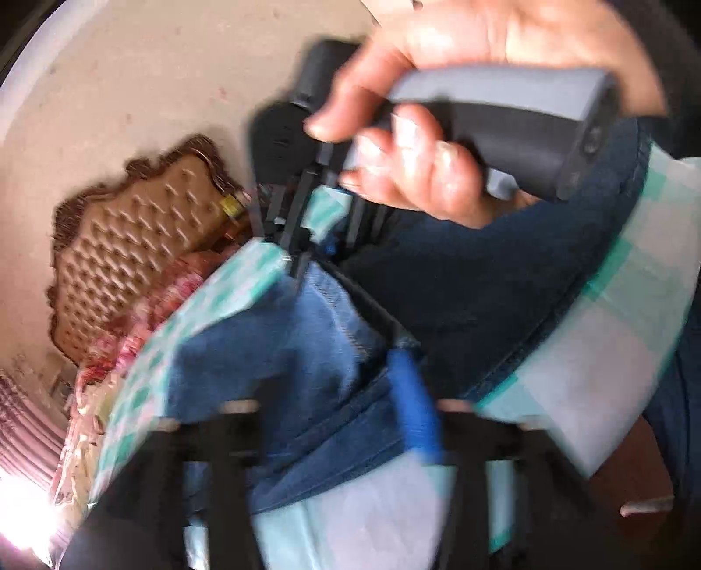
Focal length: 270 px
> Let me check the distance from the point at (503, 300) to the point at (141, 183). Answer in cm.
166.5 cm
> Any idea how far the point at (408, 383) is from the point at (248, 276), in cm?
37.6 cm
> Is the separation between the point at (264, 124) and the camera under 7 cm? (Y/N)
N
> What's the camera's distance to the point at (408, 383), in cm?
8.9 cm
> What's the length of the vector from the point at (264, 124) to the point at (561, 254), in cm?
16.4 cm
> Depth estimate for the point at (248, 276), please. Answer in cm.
41.3 cm
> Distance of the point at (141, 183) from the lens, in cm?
107.6 cm
